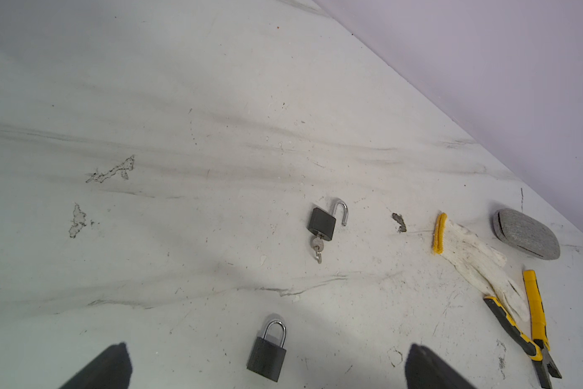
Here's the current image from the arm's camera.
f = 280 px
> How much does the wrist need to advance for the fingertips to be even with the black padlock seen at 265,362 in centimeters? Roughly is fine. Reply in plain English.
12 centimeters.
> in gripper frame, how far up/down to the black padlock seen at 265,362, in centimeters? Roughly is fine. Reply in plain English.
It's 16 centimeters down.
